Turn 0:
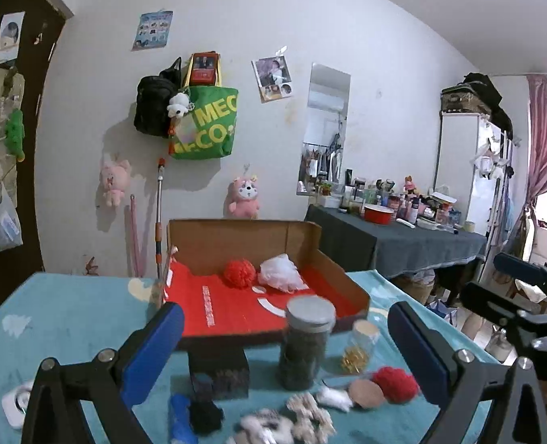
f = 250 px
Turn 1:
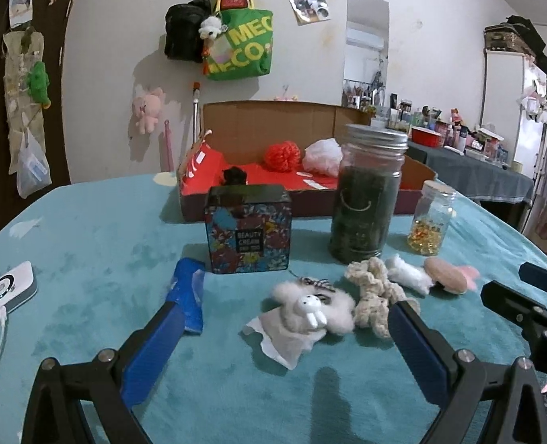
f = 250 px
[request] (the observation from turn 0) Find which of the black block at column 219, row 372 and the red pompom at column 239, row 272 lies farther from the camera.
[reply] The red pompom.
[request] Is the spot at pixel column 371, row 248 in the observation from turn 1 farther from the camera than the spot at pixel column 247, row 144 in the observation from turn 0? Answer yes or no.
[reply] No.
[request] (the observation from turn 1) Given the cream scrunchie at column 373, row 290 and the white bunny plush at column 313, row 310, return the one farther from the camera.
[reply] The cream scrunchie.
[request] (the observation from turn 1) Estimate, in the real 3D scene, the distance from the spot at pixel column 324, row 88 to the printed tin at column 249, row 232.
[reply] 52.8 inches.
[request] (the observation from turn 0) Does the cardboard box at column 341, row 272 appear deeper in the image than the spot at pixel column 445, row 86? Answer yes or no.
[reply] No.
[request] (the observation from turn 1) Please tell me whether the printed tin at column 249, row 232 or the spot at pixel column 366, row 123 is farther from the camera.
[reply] The spot at pixel column 366, row 123.
